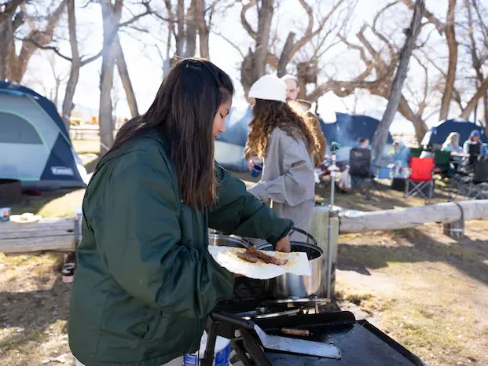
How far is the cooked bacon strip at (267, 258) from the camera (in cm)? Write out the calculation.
Edges: (242, 252), (287, 260)
Actual size: about 18.4 cm
Apparent size = sqrt((287 - 242)^2 + (260 - 252)^2) = 46 px
Focal length: about 430 px
Distance from the camera = focal length * actual size / apparent size = 430 * 18.4 / 46 = 172.0 cm
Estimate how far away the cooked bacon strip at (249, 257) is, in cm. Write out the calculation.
Edges: (236, 252), (259, 260)
Actual size: about 9.5 cm
Apparent size = sqrt((259 - 236)^2 + (260 - 252)^2) = 24 px
Distance from the camera = focal length * actual size / apparent size = 430 * 9.5 / 24 = 170.2 cm
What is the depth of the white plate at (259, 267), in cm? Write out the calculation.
Edges: (213, 259), (311, 266)
Actual size: about 36.4 cm
Apparent size = sqrt((311 - 213)^2 + (266 - 259)^2) = 98 px
Distance from the camera = focal length * actual size / apparent size = 430 * 36.4 / 98 = 159.7 cm
